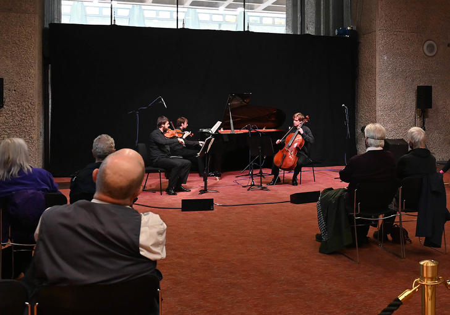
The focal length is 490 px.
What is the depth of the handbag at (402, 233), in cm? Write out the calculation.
Endpoints: (392, 226), (411, 242)
True size ≈ 23.0 cm
Apparent size = √((411 - 392)² + (242 - 226)²) = 25 px
Depth = focal length · true size / apparent size = 490 · 23.0 / 25 = 450.8 cm
